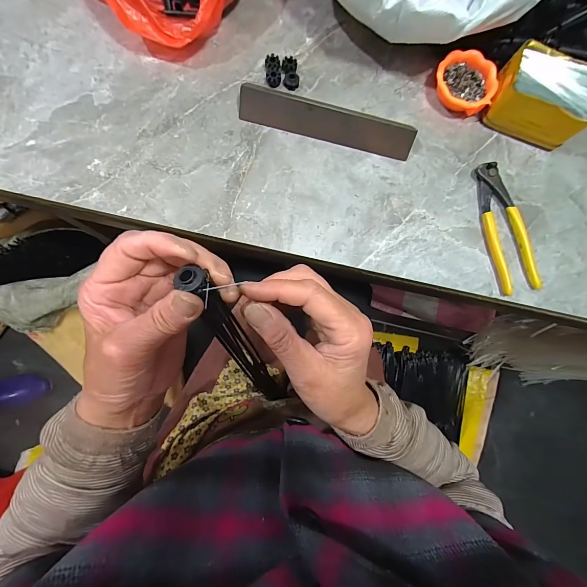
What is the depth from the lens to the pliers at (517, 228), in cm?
39.5
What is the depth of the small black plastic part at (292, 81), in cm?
40.4
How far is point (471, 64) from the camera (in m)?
0.395
